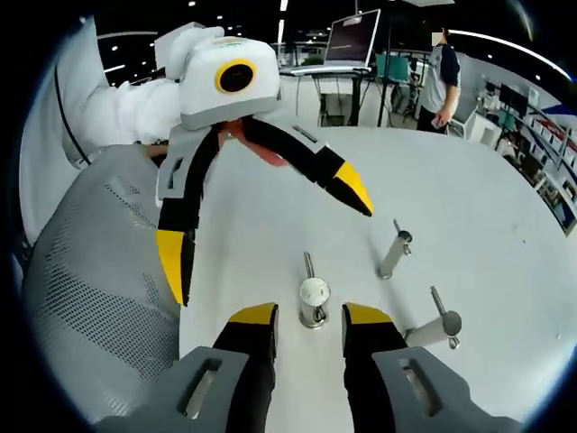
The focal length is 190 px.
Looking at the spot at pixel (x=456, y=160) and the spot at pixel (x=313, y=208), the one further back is the spot at pixel (x=456, y=160).
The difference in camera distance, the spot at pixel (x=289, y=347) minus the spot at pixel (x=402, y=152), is -240 mm.
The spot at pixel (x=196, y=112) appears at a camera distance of 101 mm.
